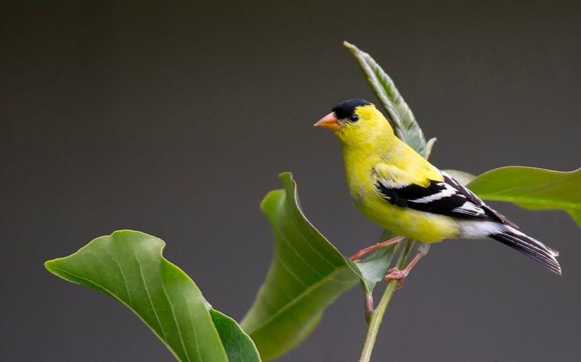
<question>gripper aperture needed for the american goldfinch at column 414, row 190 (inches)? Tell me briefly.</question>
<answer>Something like 1.9 inches.</answer>
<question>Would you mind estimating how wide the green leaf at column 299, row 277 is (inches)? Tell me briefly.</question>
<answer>That'd be about 1.6 inches.</answer>
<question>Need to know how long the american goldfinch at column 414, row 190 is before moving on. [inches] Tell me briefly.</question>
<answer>5.0 inches, roughly.</answer>
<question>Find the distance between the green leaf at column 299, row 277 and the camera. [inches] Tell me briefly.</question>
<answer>Looks like 14.5 inches.</answer>
